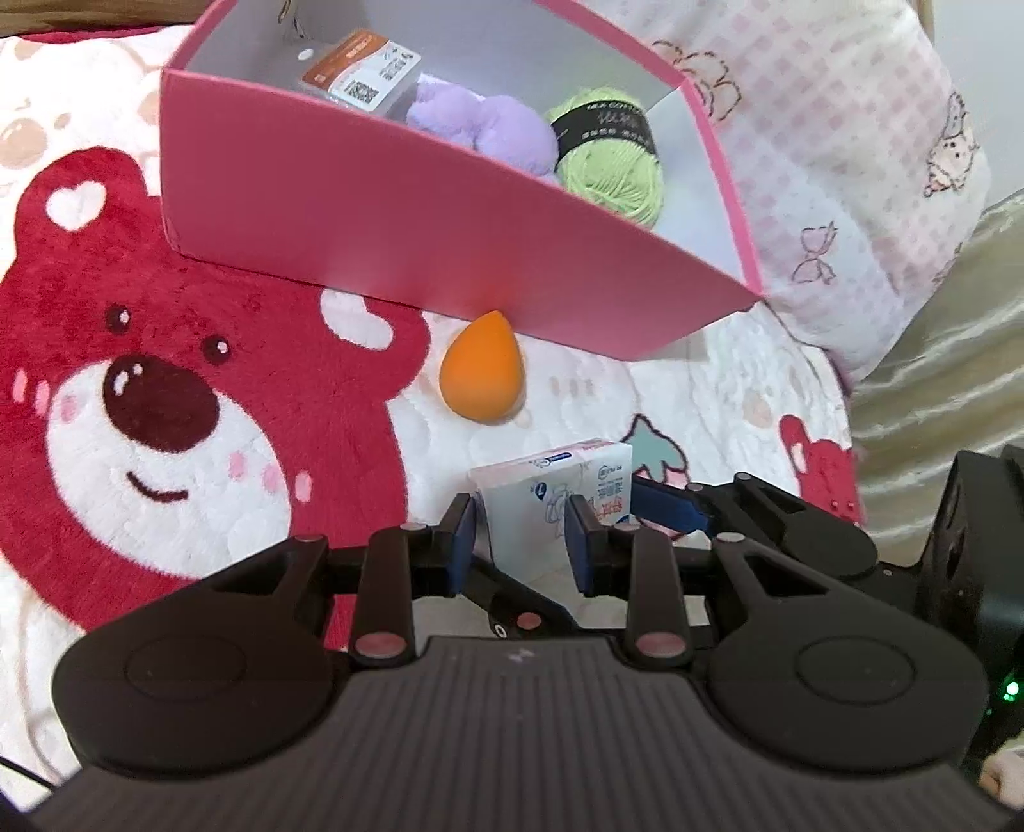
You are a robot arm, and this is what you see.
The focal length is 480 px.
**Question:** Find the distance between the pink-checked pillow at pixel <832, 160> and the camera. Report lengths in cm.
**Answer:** Approximately 33.8 centimeters.

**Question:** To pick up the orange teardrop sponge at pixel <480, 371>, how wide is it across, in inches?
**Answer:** Approximately 1.6 inches.

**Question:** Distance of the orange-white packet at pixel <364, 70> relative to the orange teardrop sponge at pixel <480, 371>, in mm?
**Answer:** Approximately 192 millimeters.

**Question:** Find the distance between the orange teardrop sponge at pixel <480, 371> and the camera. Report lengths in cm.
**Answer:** Approximately 21.4 centimeters.

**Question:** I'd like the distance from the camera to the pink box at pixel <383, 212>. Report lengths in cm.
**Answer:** Approximately 16.4 centimeters.

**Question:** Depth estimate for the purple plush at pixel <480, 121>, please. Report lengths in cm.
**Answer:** Approximately 25.8 centimeters.

